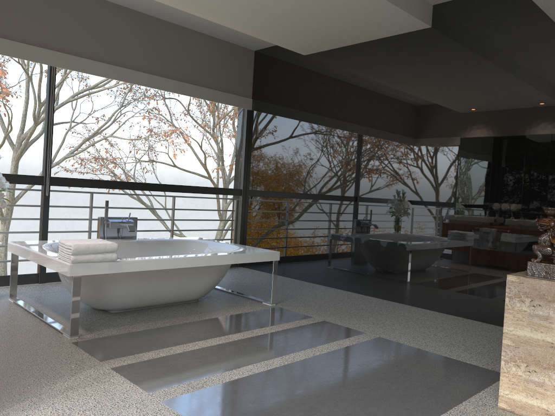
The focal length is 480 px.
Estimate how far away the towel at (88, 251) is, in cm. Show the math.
Opposite edges: (58, 251), (117, 249)
Actual size ≈ 41.4 cm
Size in the image = sqrt((117 - 58)^2 + (251 - 249)^2) = 59 px
Distance = focal length * actual size / size in the image = 480 * 41.4 / 59 = 336.8 cm
